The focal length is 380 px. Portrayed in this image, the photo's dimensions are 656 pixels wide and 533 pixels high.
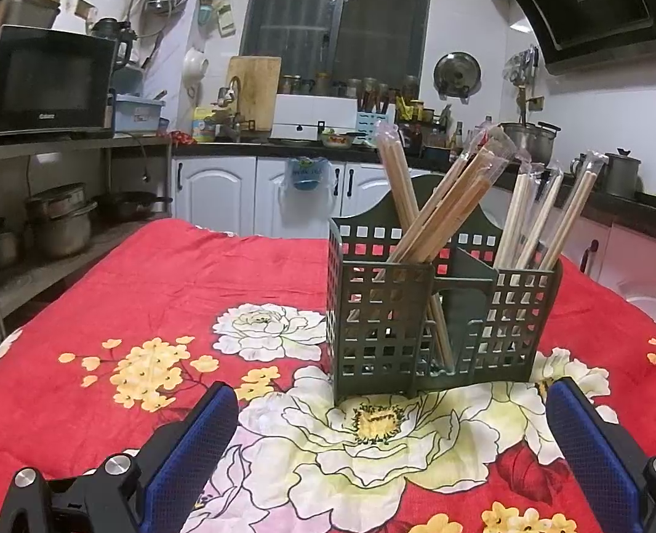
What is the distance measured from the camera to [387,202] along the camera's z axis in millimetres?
302

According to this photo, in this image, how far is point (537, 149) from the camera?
4.215 feet

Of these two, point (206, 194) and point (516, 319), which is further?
point (206, 194)

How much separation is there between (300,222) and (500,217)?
3.231 feet

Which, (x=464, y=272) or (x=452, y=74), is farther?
(x=452, y=74)

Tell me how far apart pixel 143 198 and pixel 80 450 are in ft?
5.28

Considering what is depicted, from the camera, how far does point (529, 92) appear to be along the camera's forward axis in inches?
68.93

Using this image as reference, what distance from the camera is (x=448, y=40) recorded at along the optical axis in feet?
6.54

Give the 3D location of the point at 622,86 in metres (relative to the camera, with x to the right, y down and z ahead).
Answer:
(1.095, -0.729, 1.011)

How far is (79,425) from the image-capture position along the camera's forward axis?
203 mm

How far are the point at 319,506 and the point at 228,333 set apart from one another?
0.20 metres

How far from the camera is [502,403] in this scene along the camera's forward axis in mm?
253

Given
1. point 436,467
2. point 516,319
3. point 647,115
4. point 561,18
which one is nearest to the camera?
point 436,467

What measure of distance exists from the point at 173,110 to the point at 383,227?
77.86 inches

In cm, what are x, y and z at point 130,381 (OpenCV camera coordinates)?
(-15.8, 8.6, 25.9)

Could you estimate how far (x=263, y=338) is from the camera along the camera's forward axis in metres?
0.34

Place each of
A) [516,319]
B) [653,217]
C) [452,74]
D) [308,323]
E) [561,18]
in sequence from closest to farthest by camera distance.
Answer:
[516,319], [308,323], [653,217], [561,18], [452,74]

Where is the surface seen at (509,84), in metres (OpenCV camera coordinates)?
(1.058, -1.130, 1.924)

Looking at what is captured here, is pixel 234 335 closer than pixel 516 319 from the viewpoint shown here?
No

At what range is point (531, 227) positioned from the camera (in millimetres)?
293

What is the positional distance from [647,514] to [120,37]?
1.56 metres

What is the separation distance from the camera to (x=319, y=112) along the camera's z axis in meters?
2.15

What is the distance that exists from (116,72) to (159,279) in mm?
1200
